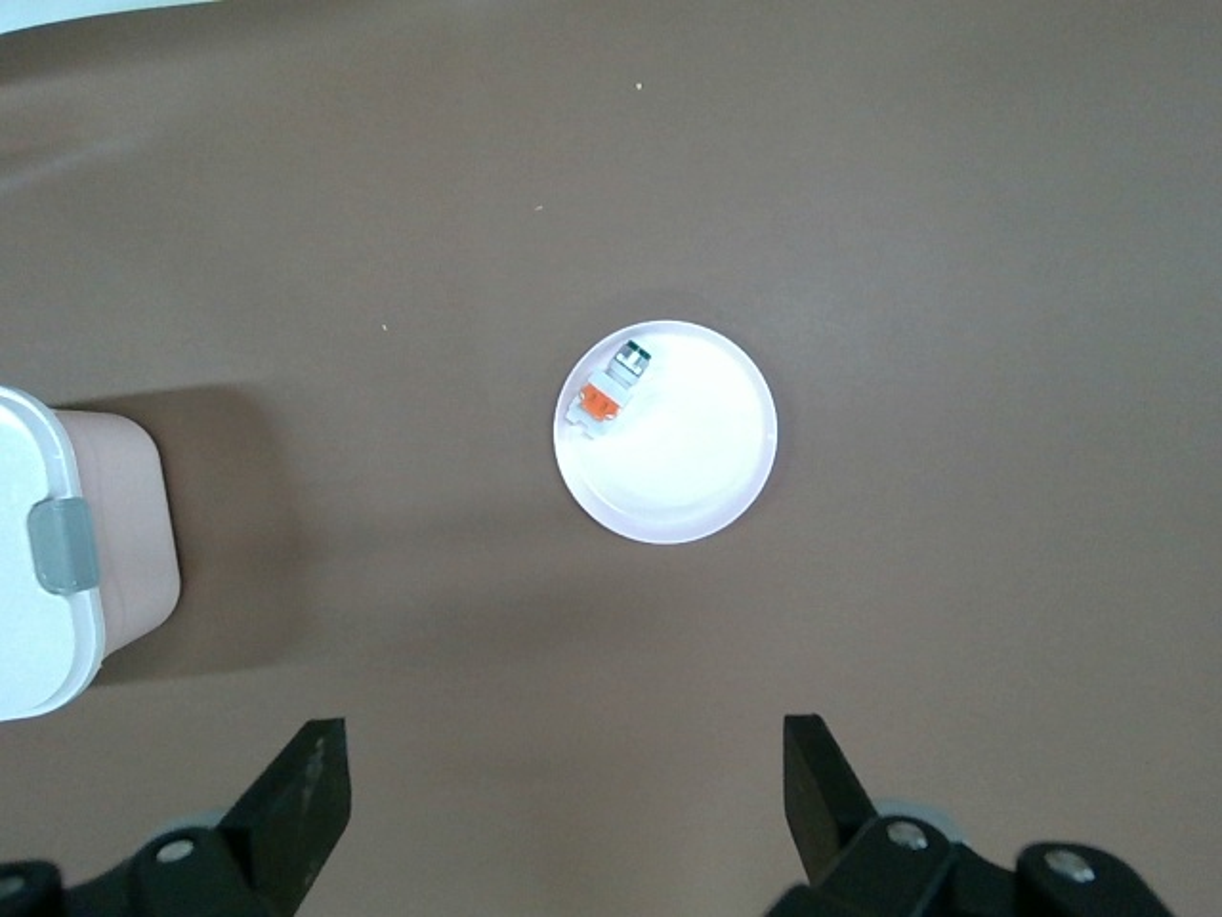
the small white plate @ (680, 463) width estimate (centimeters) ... 18
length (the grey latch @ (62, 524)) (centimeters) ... 6
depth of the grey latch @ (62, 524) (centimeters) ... 50
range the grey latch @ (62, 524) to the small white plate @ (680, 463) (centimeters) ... 45
